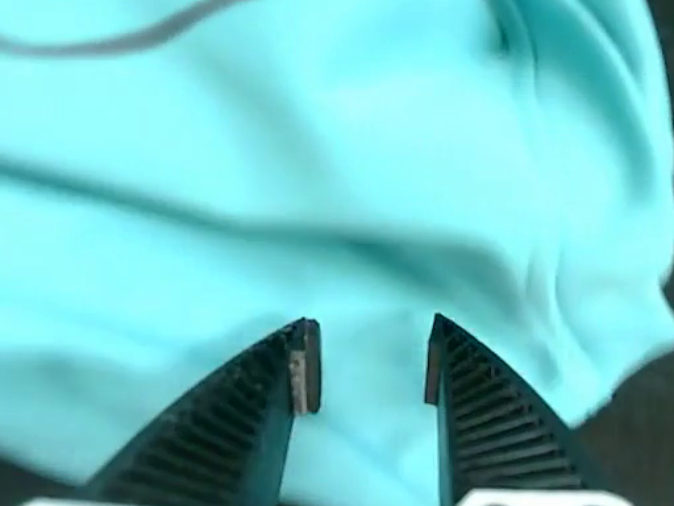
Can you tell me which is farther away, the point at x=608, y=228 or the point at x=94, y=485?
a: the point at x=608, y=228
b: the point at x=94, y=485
a
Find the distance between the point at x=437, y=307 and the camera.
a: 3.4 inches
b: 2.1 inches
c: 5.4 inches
c
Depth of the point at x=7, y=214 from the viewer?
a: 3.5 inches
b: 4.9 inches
b
